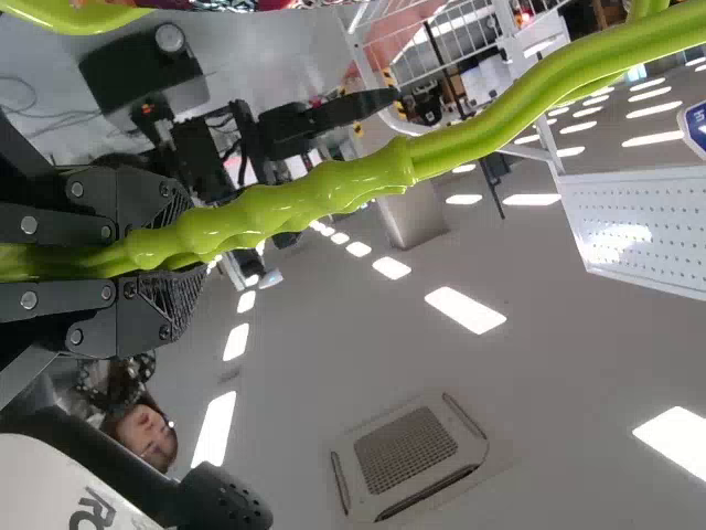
What is the direct line distance between the surface at [324, 201] and the green handle at [331, 188]? In metres, please. 0.004
If you stretched a string from the surface at [466, 142] straight to the surface at [430, 151], how long would it be? In metres, please. 0.010
What's the z-distance of the green handle at [331, 188] from the camera? In metres, please. 0.116
Looking at this photo, what's the depth of the surface at [204, 223]? In metres, please. 0.122
What distance is the surface at [466, 142] from the camera at? In metres, please. 0.120
Work out how far the surface at [261, 205] is from the camera's viewpoint. In metres, please. 0.119
